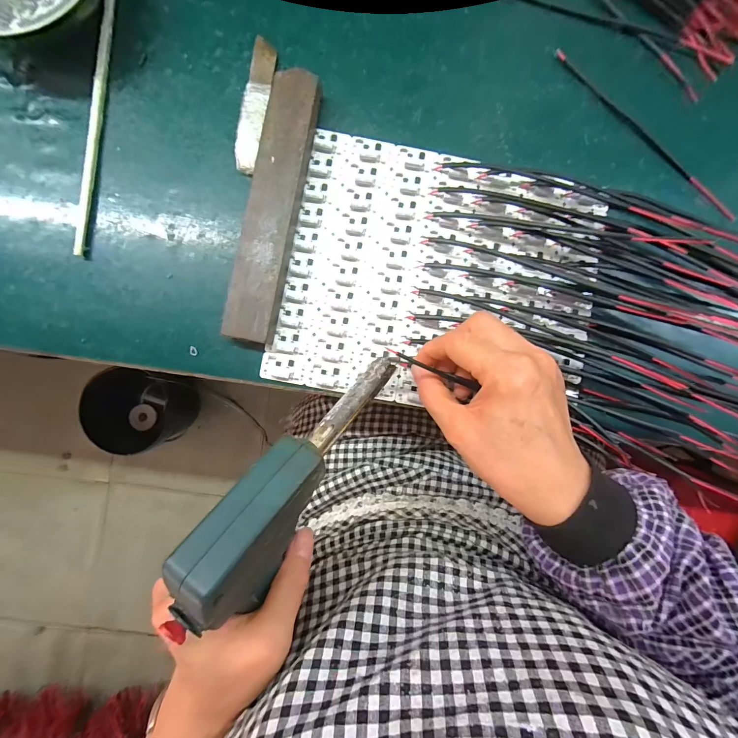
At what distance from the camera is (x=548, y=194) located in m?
0.28

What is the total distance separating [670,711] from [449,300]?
0.795 ft

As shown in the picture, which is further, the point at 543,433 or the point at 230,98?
the point at 230,98

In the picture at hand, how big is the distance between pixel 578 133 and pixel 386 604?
0.37 metres

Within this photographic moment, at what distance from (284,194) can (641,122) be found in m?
0.30

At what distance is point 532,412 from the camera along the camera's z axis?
186 mm

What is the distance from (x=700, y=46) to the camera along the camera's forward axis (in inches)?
11.02

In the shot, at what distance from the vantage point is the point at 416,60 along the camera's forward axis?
27.7 cm

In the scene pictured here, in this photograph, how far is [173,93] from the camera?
271mm

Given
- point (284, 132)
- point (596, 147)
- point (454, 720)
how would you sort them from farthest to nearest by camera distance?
point (596, 147) > point (284, 132) > point (454, 720)

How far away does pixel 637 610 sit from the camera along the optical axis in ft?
0.63

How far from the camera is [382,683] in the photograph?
0.17 m

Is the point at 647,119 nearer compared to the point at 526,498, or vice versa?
the point at 526,498

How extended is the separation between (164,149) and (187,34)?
93 mm

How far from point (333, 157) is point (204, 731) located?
1.264ft

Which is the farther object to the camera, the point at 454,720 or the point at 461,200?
the point at 461,200

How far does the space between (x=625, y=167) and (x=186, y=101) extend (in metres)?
0.35

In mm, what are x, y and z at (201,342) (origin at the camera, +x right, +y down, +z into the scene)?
(-129, -20, 270)

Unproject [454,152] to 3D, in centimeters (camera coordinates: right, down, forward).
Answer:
(6.8, -17.2, 27.8)

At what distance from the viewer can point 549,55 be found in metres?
0.28

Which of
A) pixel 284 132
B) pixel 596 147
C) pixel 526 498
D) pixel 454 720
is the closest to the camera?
pixel 454 720

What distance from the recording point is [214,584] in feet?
0.47

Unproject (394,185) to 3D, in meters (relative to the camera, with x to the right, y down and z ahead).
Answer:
(0.020, -0.143, 0.273)
